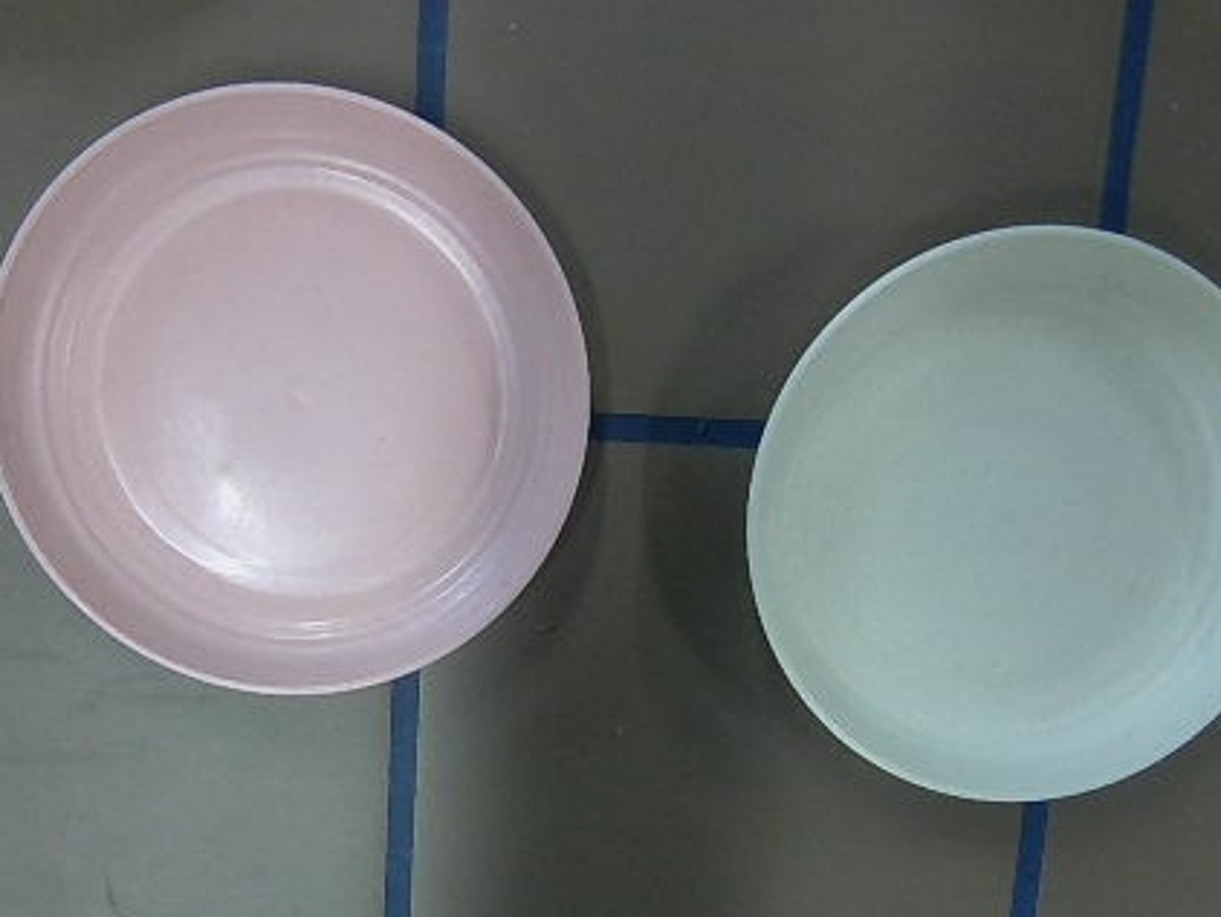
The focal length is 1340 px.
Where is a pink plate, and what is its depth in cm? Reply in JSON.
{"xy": [284, 386], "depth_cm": 47.1}
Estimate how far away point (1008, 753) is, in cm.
49.9
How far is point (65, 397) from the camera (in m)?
0.46
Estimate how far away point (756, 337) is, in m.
0.48
